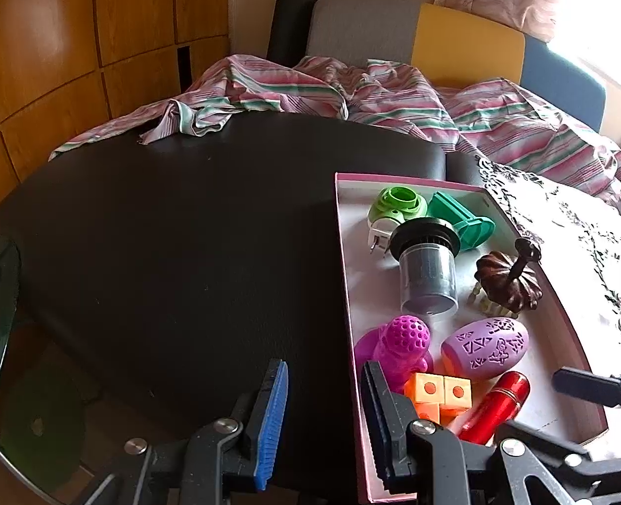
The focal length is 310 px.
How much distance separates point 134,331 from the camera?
21.0 centimetres

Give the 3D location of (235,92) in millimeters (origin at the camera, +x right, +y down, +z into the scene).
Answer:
(-167, -360, 598)

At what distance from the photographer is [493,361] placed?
162 mm

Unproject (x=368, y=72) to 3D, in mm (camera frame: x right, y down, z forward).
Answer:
(162, -533, 769)

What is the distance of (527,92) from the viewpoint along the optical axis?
0.647m

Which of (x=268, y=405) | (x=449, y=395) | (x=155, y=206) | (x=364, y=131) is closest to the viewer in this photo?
(x=268, y=405)

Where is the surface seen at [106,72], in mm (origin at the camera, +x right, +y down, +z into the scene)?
(-651, -600, 680)

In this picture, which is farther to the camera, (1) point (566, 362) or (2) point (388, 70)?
(2) point (388, 70)

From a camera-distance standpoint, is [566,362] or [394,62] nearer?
[566,362]

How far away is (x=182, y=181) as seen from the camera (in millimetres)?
378

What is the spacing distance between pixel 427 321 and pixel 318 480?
14.0 cm

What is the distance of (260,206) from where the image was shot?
1.088 ft

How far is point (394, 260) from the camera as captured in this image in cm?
26.2

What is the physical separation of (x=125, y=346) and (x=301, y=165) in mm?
311

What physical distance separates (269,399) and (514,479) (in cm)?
7.6

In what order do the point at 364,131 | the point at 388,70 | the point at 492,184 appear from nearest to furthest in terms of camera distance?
the point at 492,184, the point at 364,131, the point at 388,70

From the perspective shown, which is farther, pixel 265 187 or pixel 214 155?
pixel 214 155

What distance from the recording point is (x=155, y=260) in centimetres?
27.0

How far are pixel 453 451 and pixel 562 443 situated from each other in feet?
0.265

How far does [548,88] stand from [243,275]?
1.126 metres

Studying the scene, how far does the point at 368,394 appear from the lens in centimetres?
9.5

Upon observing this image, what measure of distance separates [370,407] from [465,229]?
0.216 m

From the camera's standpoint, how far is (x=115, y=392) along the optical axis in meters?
0.171
